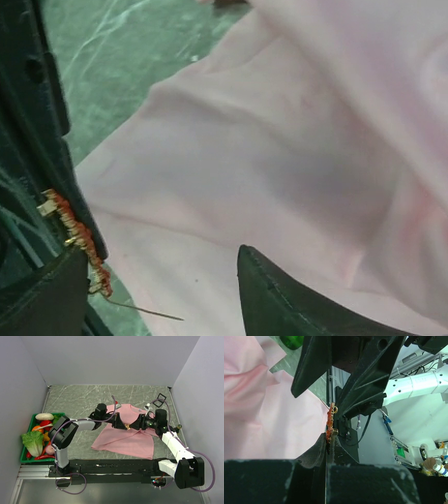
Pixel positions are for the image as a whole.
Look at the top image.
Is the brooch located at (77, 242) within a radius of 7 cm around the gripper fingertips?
Yes.
